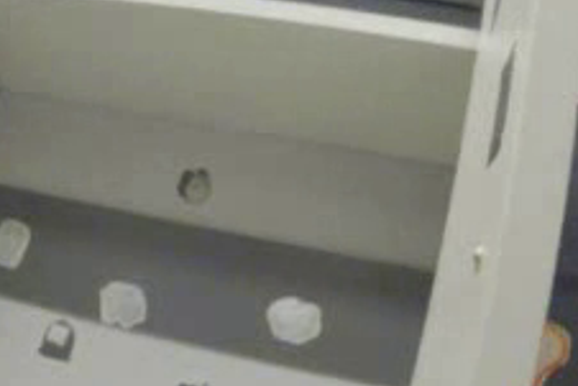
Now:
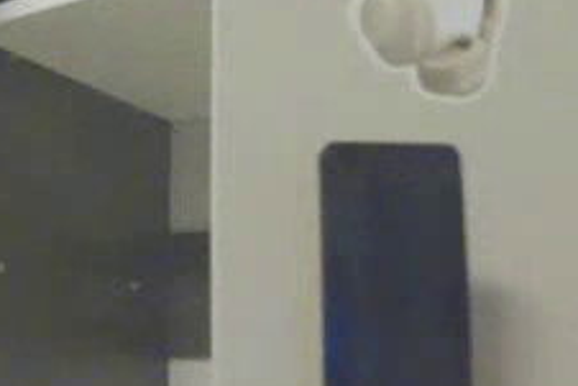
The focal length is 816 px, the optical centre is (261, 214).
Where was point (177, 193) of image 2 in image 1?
out of view
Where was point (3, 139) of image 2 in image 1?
out of view
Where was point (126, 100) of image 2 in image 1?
out of view
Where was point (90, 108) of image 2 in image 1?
out of view
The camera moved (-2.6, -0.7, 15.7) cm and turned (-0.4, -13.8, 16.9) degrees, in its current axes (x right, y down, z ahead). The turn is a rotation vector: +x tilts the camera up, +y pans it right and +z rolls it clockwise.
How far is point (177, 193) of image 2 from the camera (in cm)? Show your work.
In image 1: out of view, so can't triangulate
Depth: about 70.4 cm
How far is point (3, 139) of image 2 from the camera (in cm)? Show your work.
In image 1: out of view, so can't triangulate
Depth: about 52.5 cm
